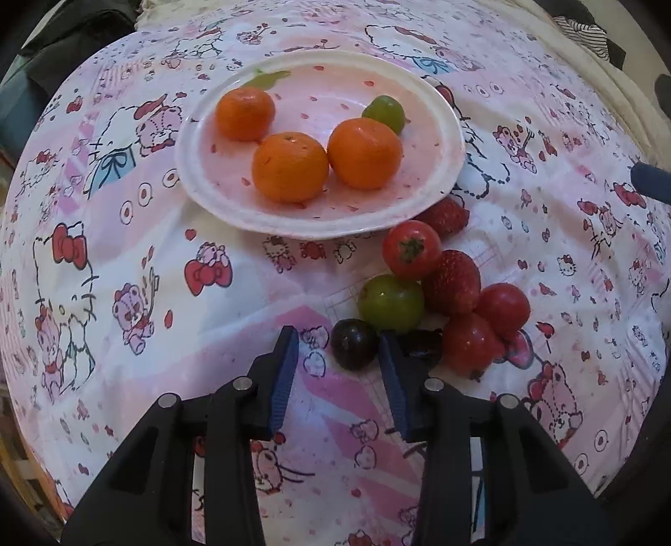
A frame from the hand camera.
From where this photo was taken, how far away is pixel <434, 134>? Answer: Pixel <434, 134> lies at roughly 15.8cm from the camera.
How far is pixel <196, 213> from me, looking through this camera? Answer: Pixel <196, 213> appears at a camera distance of 13.6cm.
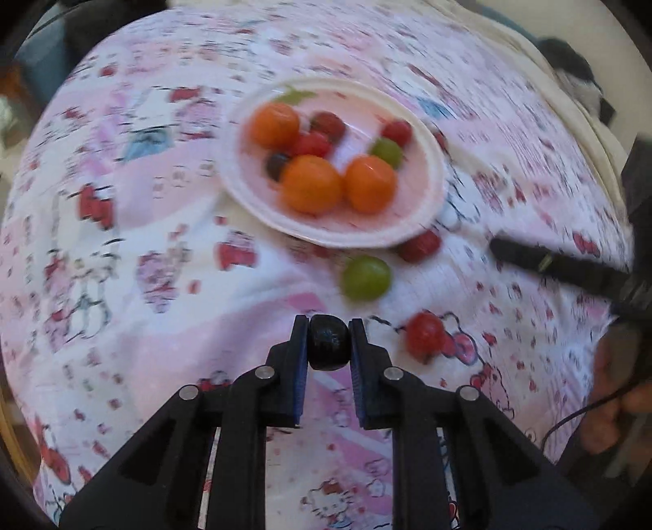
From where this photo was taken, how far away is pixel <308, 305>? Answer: Pixel <308, 305> lies at roughly 16.3cm from the camera.
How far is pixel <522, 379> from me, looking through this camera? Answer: Pixel <522, 379> appears at a camera distance of 14.8cm.
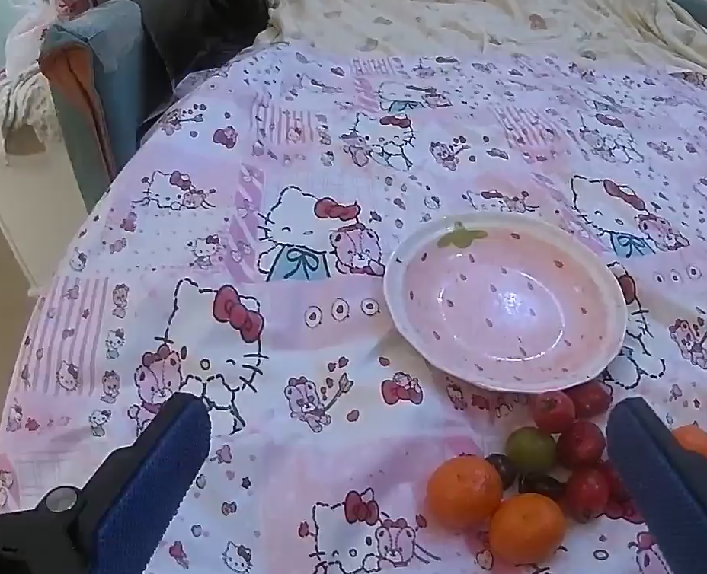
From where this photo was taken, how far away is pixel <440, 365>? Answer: Pixel <440, 365> lies at roughly 30.6cm from the camera.
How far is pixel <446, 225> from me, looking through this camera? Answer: Pixel <446, 225> appears at a camera distance of 41.6cm.
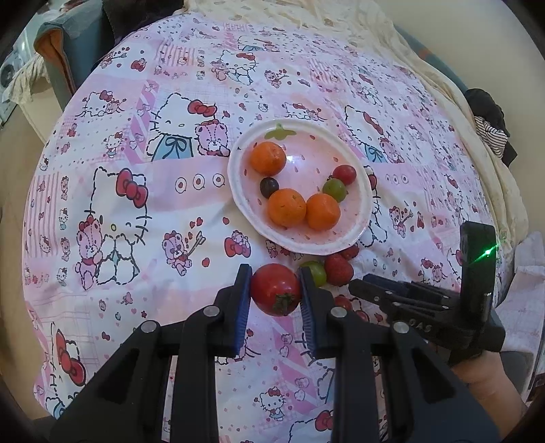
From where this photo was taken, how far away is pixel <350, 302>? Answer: Pixel <350, 302> lies at roughly 23.0cm from the camera.
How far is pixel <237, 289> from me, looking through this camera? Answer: Pixel <237, 289> appears at a camera distance of 9.5cm.
